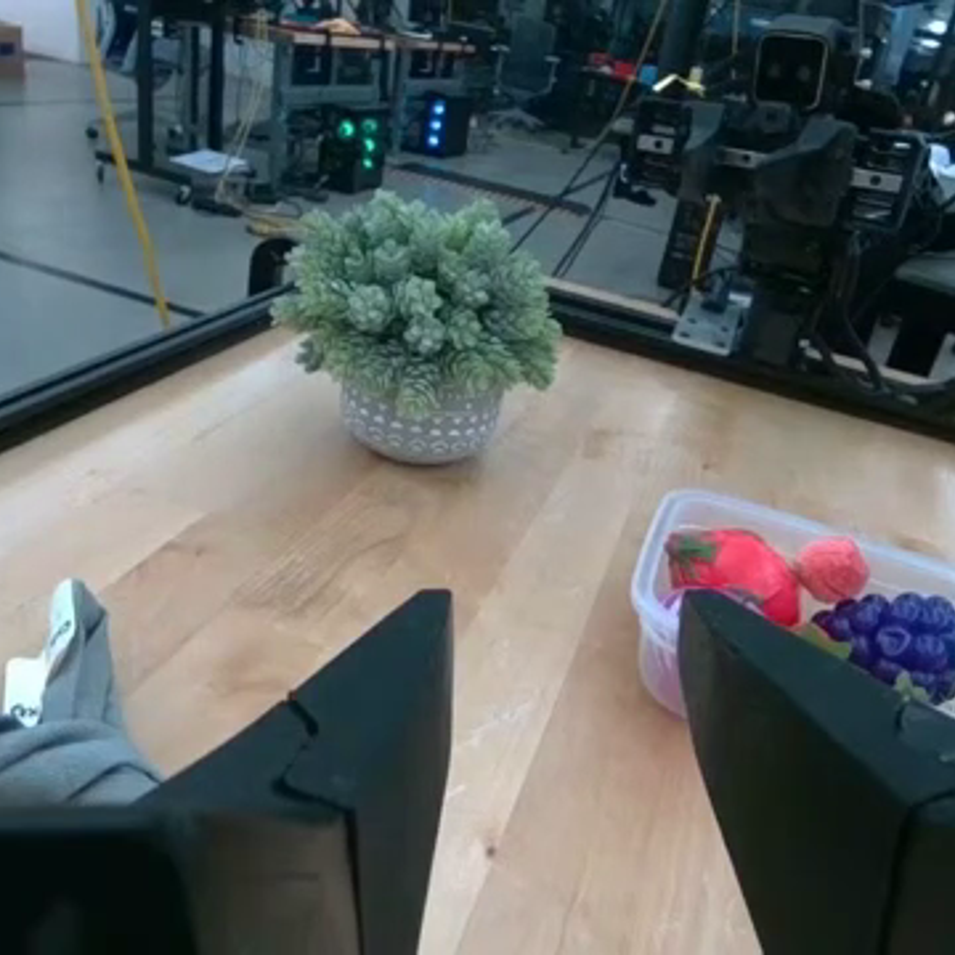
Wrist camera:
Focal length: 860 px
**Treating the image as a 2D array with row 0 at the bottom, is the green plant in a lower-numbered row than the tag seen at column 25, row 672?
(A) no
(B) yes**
(A)

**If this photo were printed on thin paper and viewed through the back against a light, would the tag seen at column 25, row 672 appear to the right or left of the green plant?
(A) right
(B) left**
(A)

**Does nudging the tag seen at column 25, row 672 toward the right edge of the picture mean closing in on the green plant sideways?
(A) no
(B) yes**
(B)

